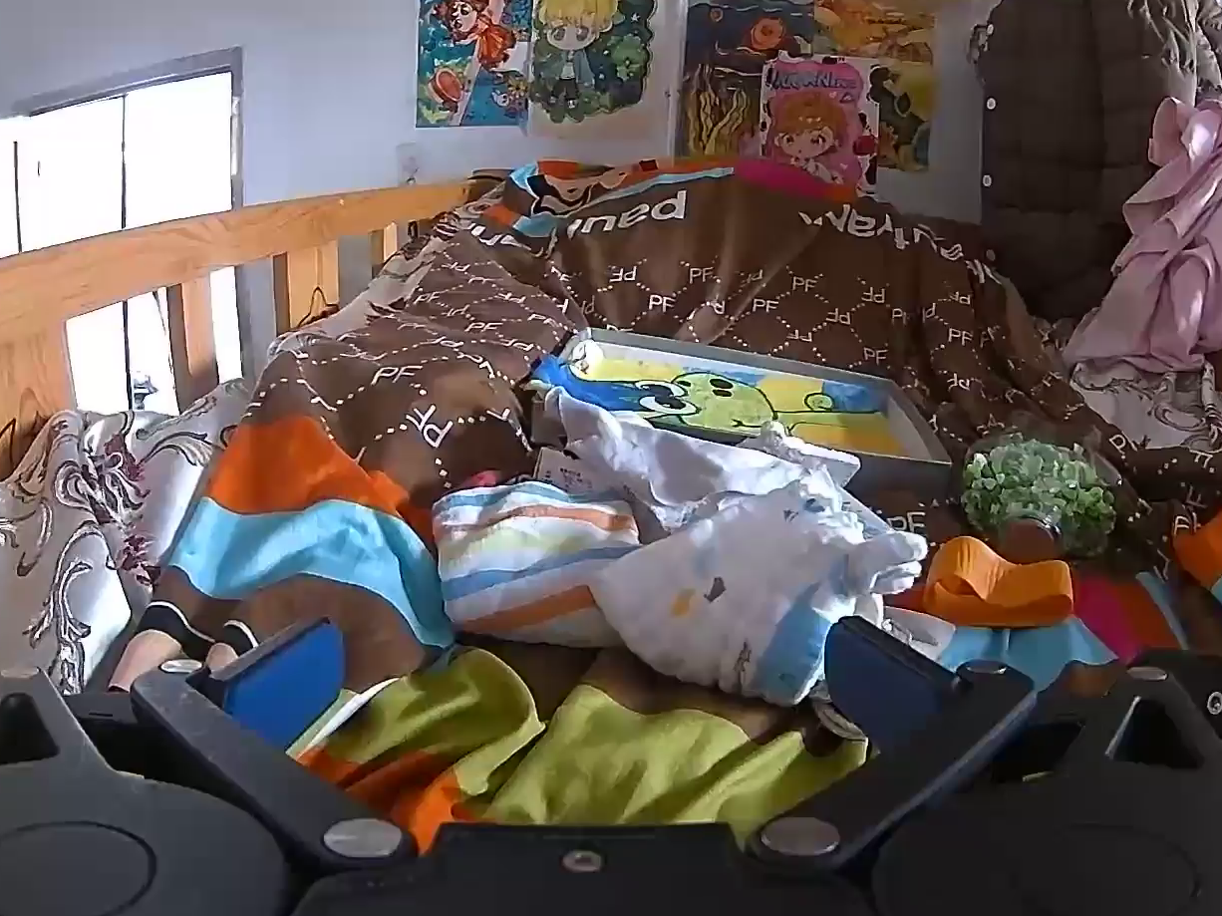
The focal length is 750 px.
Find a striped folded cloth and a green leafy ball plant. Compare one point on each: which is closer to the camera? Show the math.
Striped folded cloth: at (526, 555), depth ≈ 37.5 cm
Green leafy ball plant: at (1040, 495), depth ≈ 49.0 cm
Depths: 37.5 < 49.0
Closer to the camera: striped folded cloth
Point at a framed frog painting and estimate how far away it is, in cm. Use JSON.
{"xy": [736, 401], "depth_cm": 74.7}
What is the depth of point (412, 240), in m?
1.081
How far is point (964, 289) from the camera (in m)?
0.903
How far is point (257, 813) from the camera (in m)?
0.063
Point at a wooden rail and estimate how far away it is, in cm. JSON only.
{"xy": [78, 296], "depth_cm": 44.7}
